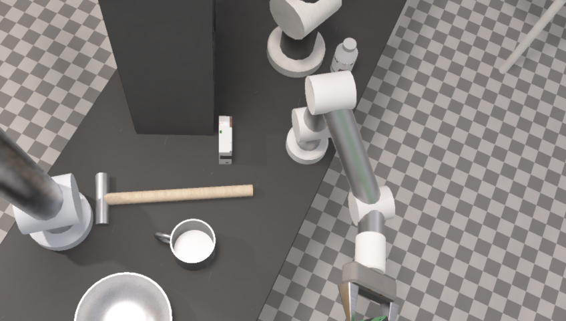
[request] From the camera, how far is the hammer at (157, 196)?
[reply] Somewhere near 133 cm.
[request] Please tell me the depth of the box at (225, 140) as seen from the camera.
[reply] Roughly 134 cm.
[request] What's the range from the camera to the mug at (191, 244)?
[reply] Depth: 132 cm.
